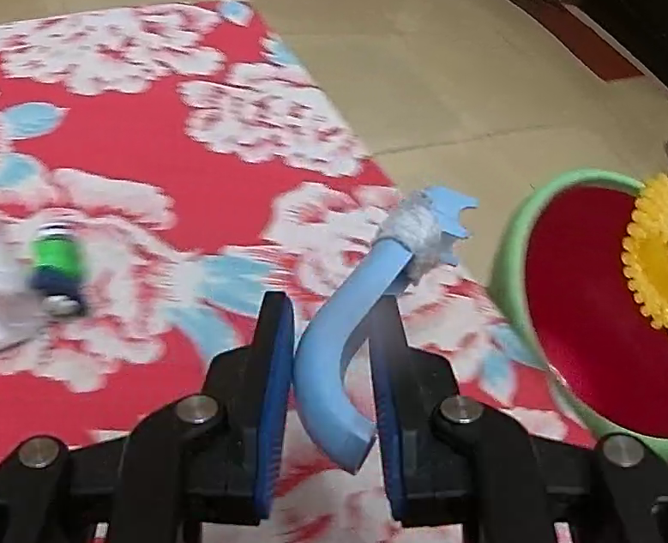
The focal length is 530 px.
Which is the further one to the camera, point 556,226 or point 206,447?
point 556,226

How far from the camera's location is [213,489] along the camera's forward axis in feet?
0.227

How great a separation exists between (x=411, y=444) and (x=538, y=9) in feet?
8.366

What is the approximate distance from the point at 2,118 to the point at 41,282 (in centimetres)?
13.5

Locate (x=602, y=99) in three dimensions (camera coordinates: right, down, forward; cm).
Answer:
(101.1, -60.4, 171.2)

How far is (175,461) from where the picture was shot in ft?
0.227

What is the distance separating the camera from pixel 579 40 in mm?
2012

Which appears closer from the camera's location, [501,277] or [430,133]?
[501,277]

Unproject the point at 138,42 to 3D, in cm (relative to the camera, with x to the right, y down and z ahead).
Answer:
(-13.8, -15.5, 32.4)

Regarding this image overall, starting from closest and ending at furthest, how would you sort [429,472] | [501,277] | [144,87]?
[429,472] < [144,87] < [501,277]

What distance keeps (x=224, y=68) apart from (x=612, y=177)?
1.060ft

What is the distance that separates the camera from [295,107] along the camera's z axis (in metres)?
0.325

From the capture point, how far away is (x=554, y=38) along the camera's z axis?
192.5 cm

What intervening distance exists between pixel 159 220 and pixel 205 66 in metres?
0.137

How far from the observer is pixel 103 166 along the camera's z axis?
257 millimetres

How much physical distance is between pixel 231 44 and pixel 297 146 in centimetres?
11.2

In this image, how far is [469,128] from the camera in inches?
52.91

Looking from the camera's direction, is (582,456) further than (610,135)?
No

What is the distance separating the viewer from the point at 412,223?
0.129m

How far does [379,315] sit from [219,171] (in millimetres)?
192

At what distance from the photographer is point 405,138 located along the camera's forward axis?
124.2cm

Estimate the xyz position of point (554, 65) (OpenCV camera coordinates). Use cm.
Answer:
(83.9, -74.7, 175.1)

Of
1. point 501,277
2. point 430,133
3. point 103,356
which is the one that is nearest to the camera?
point 103,356
